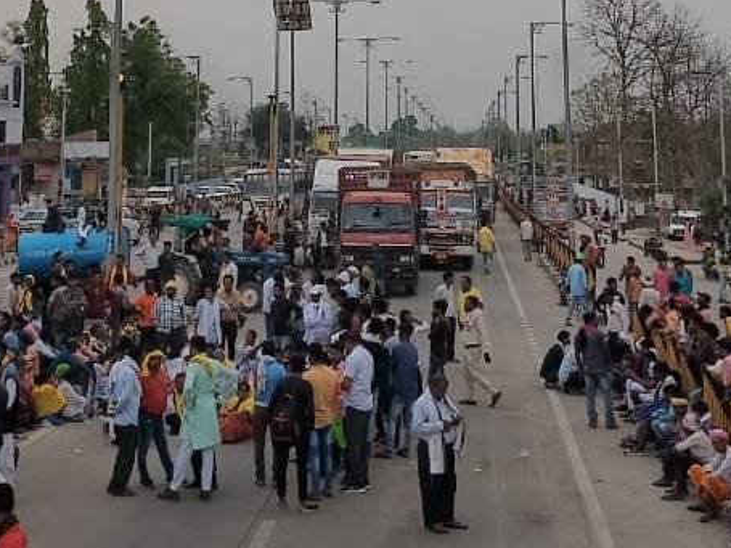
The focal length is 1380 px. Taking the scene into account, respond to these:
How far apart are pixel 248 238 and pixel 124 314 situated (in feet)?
46.5

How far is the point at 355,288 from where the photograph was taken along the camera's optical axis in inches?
1002

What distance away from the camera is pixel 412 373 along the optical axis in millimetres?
15881

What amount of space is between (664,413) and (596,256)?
1875 centimetres

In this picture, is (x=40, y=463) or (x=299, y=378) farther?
(x=40, y=463)

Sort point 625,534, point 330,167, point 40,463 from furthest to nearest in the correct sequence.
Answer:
point 330,167, point 40,463, point 625,534

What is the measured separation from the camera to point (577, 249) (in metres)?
39.7

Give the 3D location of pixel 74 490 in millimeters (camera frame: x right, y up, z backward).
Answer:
(-3029, -2263, -14266)

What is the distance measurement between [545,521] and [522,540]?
846 millimetres

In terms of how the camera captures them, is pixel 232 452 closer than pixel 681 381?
Yes

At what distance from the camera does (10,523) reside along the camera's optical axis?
7.51 metres

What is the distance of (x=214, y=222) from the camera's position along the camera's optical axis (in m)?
43.3

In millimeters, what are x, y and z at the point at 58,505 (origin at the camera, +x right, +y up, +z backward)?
(-3045, -2299, -13584)

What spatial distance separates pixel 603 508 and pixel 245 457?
4393mm

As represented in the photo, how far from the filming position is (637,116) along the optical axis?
257 feet

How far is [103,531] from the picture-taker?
41.4ft

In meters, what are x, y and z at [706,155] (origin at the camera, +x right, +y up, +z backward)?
(19.19, 6.75, -79.25)

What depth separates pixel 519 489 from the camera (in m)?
14.9

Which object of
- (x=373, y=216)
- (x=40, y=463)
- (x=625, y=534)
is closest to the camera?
(x=625, y=534)

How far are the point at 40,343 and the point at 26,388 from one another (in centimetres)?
183

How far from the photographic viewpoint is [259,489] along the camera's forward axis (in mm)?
14525

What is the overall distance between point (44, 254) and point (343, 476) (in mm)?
17810
